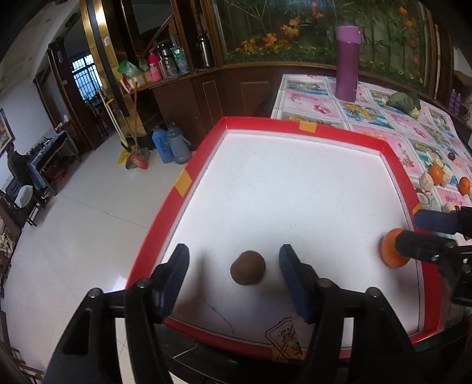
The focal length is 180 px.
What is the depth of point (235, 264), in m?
0.121
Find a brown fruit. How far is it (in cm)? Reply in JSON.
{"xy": [248, 267], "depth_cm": 11.8}
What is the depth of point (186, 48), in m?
1.034
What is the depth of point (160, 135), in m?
1.443
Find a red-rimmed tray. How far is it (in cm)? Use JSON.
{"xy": [298, 123], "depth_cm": 23.0}
